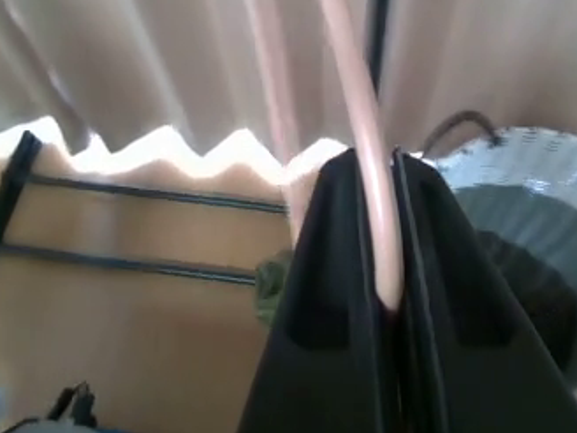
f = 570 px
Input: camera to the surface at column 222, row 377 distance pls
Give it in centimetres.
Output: It's about 103.4 centimetres away.
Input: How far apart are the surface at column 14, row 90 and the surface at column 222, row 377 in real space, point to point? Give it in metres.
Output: About 0.652 metres apart.
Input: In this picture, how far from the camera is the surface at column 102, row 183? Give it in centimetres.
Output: 117.7 centimetres or so.
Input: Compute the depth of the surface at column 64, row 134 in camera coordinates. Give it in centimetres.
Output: It's roughly 117.9 centimetres from the lens.
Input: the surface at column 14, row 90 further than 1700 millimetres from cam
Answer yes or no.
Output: No
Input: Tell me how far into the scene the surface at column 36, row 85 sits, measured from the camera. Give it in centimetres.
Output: Roughly 107.9 centimetres from the viewpoint.
